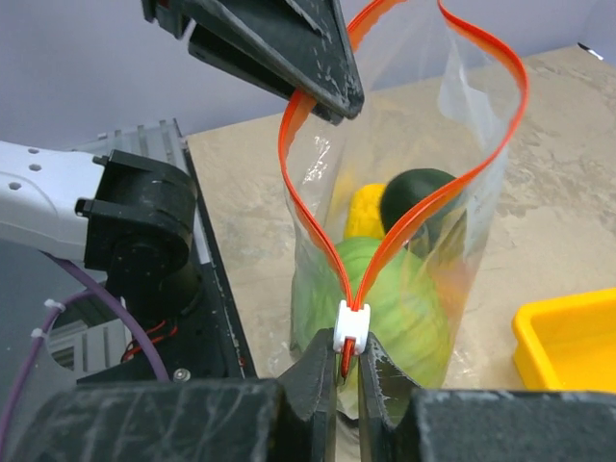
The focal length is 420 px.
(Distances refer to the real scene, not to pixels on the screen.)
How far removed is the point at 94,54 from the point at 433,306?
1.680 feet

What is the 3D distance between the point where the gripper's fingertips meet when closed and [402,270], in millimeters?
64

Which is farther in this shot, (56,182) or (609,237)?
(609,237)

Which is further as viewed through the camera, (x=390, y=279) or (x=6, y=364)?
(x=6, y=364)

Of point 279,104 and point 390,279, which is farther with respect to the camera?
point 279,104

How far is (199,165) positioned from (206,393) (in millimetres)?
544

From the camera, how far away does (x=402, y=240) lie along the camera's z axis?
0.461 feet

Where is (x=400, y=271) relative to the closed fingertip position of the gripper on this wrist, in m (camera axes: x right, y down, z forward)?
(0.031, -0.018, 0.052)

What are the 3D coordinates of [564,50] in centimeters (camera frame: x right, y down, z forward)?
(46.3, -32.8, 70.6)

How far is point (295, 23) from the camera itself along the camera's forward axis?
16.7cm

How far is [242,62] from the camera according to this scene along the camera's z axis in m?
0.200

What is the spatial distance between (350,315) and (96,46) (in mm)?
532

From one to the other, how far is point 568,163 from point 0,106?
0.700 m

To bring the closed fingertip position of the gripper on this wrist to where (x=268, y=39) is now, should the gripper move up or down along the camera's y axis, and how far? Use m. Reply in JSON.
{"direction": "up", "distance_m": 0.110}

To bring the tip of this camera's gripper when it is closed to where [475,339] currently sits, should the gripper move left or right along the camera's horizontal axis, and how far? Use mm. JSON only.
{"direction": "right", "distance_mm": 139}

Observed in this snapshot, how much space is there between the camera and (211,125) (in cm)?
63.3

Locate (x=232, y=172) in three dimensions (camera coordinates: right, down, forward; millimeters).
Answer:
(-93, -73, 540)

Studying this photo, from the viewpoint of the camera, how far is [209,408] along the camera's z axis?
0.034m

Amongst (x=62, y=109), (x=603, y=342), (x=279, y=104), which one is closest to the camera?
(x=603, y=342)

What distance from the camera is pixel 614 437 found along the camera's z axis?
0.029 metres

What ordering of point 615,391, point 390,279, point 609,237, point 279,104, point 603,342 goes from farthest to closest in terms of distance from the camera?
point 279,104 > point 609,237 > point 603,342 > point 615,391 > point 390,279

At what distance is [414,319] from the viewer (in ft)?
0.630

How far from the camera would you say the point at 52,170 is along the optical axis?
0.293 metres

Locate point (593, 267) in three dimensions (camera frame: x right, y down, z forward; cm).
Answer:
(29.8, 3.8, 40.3)

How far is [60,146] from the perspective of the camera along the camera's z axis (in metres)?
0.585

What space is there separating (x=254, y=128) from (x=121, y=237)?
0.344m

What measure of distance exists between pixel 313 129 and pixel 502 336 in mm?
282
